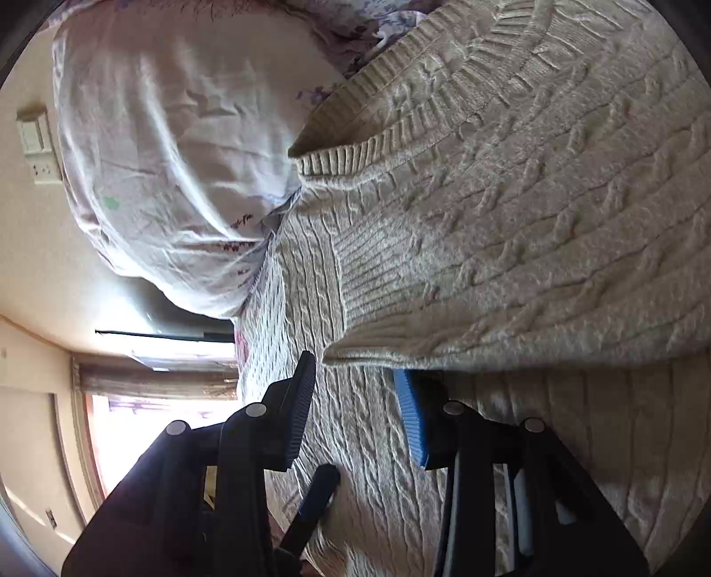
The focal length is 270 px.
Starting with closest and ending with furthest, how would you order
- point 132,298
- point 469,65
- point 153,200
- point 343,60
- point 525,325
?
1. point 525,325
2. point 469,65
3. point 343,60
4. point 153,200
5. point 132,298

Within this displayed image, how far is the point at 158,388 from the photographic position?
243.1cm

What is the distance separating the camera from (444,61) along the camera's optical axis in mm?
104

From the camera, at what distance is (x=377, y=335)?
0.424 ft

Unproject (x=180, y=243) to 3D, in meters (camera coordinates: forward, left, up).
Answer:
(0.259, 0.196, 0.050)

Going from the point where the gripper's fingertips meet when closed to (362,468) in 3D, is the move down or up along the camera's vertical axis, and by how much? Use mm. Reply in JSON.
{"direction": "down", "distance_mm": 73}

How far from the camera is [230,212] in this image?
0.231 metres

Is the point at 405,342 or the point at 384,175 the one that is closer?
the point at 405,342

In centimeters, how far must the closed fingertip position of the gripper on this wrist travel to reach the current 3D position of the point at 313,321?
8.6

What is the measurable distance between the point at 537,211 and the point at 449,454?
0.076 m

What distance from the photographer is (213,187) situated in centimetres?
19.7

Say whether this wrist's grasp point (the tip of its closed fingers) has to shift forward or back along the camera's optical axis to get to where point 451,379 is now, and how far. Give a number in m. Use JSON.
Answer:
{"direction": "back", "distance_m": 0.029}

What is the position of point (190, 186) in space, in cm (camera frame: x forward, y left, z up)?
(19.5, 14.2, 8.8)

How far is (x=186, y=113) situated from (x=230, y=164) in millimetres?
58

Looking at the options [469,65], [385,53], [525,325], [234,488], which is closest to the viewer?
[234,488]

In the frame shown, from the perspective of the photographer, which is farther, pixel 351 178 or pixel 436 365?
pixel 351 178

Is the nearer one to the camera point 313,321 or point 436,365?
point 436,365

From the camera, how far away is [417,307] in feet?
0.373

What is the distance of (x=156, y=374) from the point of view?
241.0cm

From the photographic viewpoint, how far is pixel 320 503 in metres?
0.154

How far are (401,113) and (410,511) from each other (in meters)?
0.218

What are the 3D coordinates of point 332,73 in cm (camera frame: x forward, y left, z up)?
(15.0, 1.6, 15.2)

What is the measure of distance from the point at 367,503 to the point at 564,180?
192 millimetres

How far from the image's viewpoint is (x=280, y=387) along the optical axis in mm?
87

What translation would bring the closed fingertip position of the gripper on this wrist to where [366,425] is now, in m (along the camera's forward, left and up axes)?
(0.012, -0.006, -0.041)

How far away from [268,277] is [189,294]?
0.506 feet
